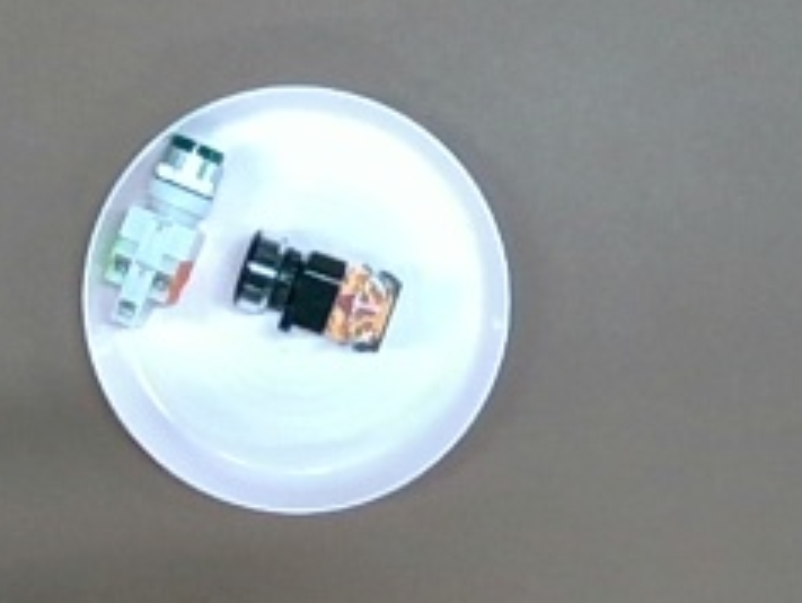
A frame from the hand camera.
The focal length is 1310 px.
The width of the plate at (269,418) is 18cm.
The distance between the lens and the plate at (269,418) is 59cm.
